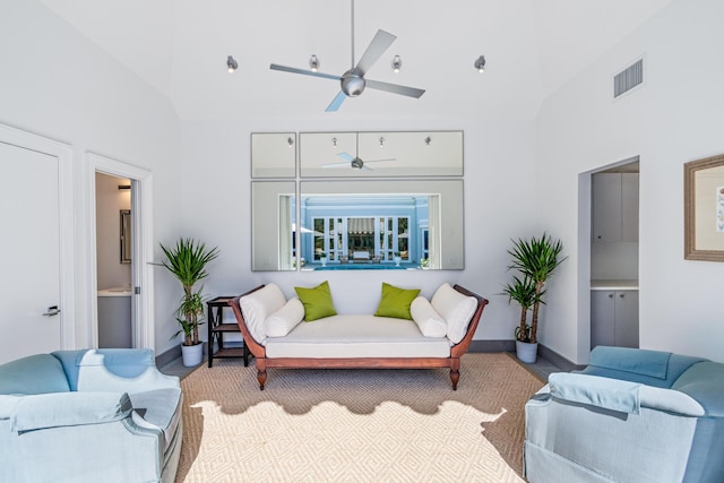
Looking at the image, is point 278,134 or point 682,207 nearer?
point 682,207

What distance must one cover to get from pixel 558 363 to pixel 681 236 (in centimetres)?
197

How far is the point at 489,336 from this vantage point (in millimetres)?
4234

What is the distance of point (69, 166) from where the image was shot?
8.59 feet

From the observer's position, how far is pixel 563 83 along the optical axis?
3.64m

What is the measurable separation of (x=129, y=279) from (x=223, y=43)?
10.8 ft

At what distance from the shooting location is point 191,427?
8.20 feet

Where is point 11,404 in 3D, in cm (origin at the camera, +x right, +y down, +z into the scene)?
(-164, 76, 148)

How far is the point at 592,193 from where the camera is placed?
12.3 feet

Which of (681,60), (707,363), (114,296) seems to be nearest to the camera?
(707,363)

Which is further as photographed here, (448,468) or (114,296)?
(114,296)

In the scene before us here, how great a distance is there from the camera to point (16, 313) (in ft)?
7.34

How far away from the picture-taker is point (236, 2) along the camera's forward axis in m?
3.25

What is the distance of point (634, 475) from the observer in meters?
1.50

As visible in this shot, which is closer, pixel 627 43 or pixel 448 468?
pixel 448 468

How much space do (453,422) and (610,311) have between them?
7.67ft

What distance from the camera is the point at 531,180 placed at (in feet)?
13.9

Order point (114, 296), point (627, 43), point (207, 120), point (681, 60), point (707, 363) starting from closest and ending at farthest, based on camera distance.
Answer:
1. point (707, 363)
2. point (681, 60)
3. point (627, 43)
4. point (114, 296)
5. point (207, 120)

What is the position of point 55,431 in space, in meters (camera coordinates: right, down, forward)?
(-1.45, 0.90, 1.50)

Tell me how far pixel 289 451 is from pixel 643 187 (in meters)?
3.46

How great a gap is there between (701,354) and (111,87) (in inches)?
211

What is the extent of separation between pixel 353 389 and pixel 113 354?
1.98 metres

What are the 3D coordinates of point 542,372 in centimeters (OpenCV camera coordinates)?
(201, 146, 353)
